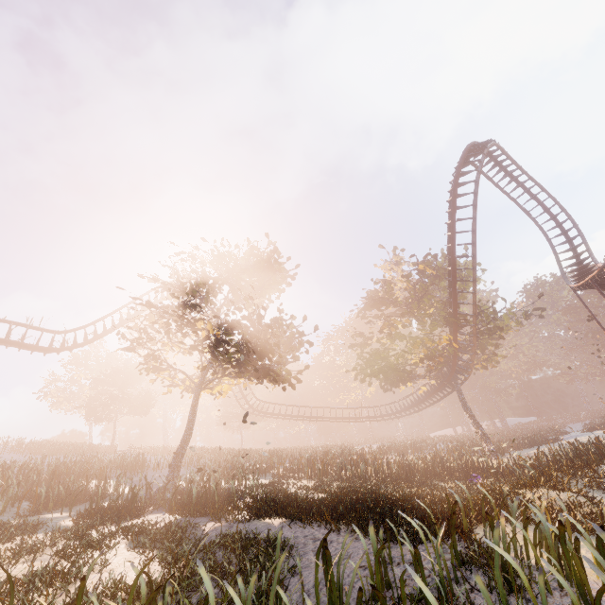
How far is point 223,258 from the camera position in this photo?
1828 centimetres

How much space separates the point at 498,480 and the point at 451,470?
171 inches

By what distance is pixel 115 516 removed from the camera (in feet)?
35.1

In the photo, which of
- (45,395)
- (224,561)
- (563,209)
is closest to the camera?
(224,561)

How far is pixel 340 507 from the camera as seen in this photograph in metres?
9.32

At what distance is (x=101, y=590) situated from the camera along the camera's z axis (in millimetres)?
5309

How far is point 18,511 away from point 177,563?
10285mm

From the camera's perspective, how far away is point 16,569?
7129mm

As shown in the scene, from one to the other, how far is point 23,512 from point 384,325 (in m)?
23.8

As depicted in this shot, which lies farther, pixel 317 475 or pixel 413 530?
pixel 317 475

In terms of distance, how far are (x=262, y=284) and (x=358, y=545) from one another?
15676 millimetres

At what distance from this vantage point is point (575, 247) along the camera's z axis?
2580 centimetres

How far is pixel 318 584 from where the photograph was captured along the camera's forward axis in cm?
423

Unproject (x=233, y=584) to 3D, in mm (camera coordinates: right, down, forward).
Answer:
(-1199, 4937, 5293)

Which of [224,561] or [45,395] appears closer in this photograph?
[224,561]

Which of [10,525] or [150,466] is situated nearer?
[10,525]

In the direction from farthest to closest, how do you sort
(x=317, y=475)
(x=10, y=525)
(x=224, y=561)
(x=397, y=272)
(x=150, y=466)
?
(x=397, y=272), (x=150, y=466), (x=317, y=475), (x=10, y=525), (x=224, y=561)

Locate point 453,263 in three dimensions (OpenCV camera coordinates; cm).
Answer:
(1126, -293, 2259)

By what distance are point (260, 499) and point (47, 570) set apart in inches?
281

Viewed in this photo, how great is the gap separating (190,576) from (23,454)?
119 feet

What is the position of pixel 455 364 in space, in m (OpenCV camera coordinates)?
(13.07, 5.30, 25.91)

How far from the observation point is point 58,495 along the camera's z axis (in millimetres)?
13945

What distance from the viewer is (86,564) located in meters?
6.82
